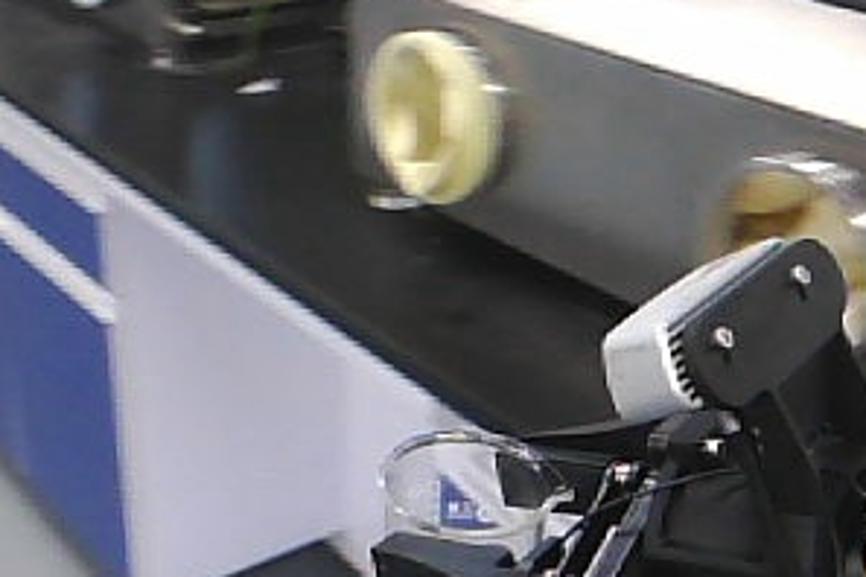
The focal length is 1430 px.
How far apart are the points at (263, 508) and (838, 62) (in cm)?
125.9
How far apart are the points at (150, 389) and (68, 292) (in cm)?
16.1
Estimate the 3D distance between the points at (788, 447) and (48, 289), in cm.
159.8
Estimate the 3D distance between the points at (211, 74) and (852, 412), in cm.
155.1
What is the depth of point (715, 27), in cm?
100.7
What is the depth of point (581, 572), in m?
0.387
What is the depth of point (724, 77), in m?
0.996
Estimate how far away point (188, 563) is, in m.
1.968
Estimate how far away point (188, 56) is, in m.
1.912
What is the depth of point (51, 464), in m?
2.033
